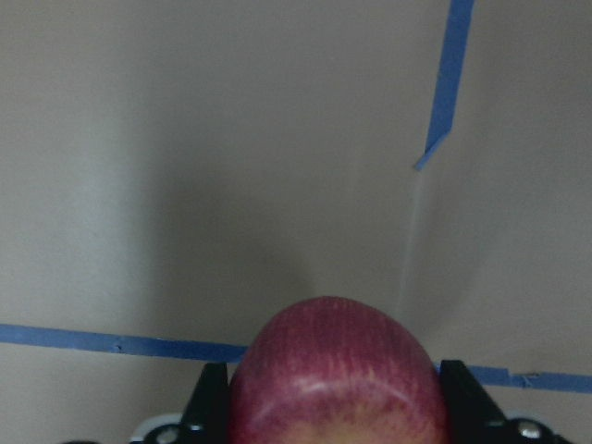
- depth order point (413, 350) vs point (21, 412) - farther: point (21, 412)
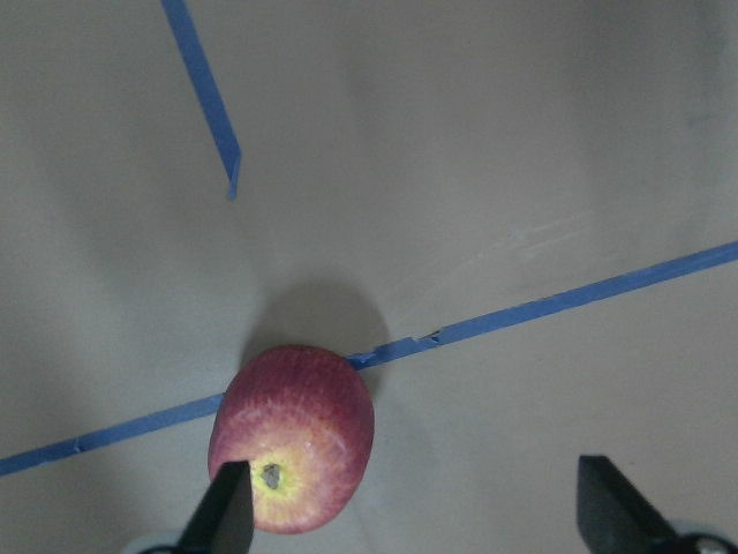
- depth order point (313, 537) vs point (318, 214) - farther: point (313, 537)
